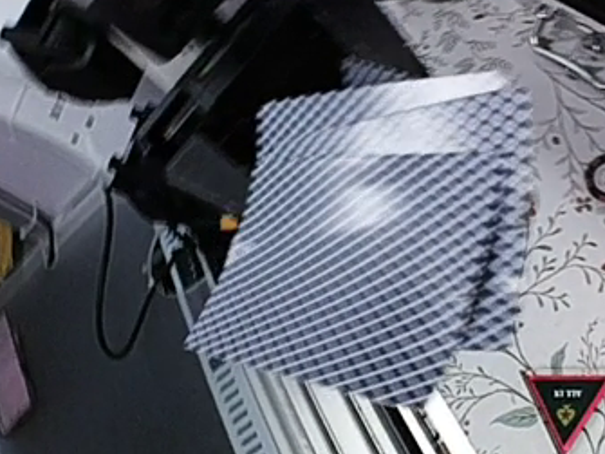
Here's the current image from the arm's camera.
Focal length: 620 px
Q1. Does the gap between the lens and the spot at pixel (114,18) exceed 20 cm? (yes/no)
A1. No.

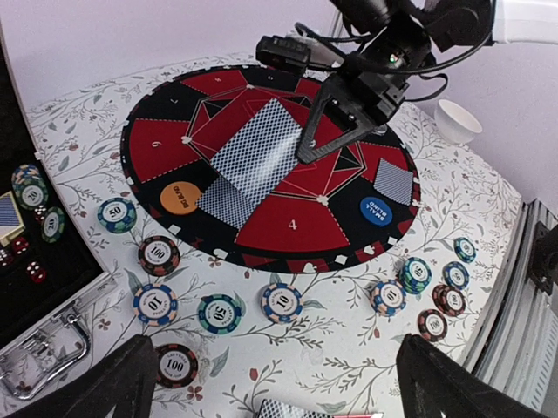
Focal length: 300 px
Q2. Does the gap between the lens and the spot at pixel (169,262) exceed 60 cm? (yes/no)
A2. No.

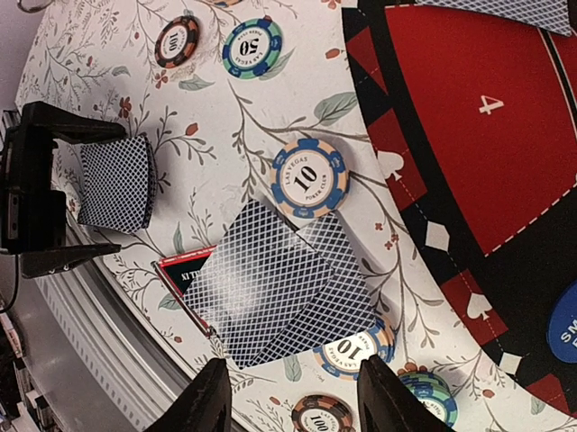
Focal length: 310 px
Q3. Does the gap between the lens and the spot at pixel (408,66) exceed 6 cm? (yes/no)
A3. Yes.

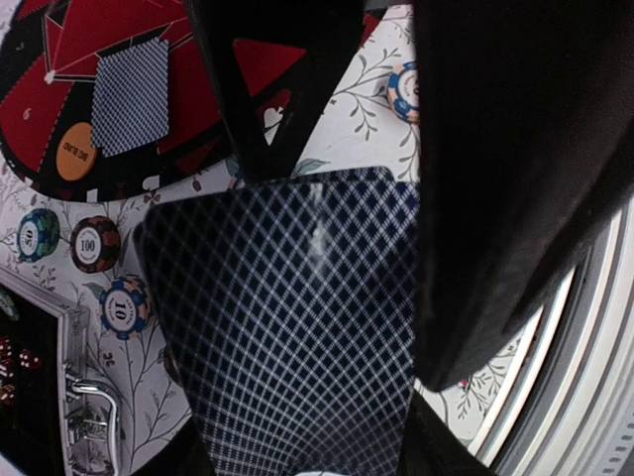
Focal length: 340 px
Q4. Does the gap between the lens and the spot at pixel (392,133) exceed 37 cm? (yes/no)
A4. No.

